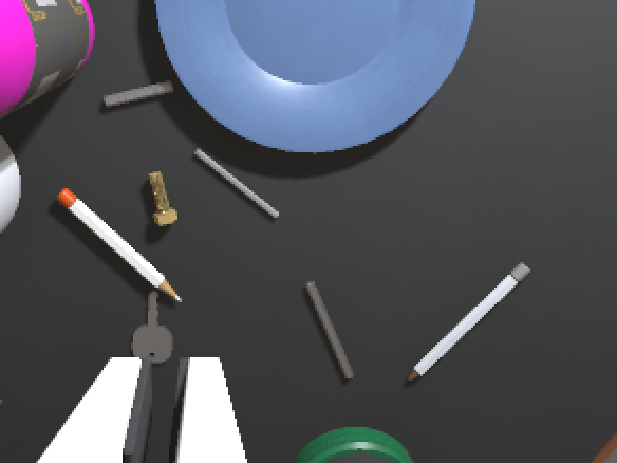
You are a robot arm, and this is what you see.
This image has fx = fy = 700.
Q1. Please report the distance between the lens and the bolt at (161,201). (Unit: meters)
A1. 0.420 m

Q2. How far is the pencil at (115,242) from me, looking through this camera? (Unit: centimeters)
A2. 42.6 cm

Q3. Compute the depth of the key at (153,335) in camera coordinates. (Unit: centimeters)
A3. 45.6 cm

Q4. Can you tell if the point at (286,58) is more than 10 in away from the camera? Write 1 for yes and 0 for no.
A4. 1

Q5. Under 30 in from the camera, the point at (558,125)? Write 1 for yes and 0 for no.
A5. 1

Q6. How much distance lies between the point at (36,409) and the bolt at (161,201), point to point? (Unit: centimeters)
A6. 17.7 cm

